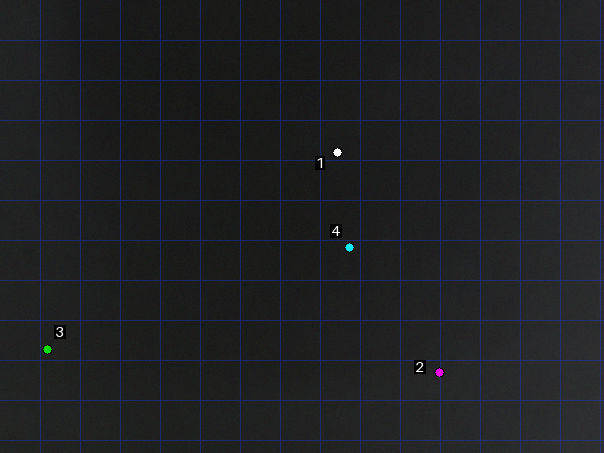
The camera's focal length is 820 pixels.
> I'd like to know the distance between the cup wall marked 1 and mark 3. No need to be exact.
approx 0.02 metres
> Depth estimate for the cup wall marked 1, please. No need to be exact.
The cup wall marked 1 sits about 0.05 metres away.
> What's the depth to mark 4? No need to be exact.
Depth: 0.05 metres.
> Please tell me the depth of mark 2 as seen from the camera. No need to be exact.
Close to 0.05 metres.
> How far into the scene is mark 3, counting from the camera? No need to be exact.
Looks like 0.05 metres.
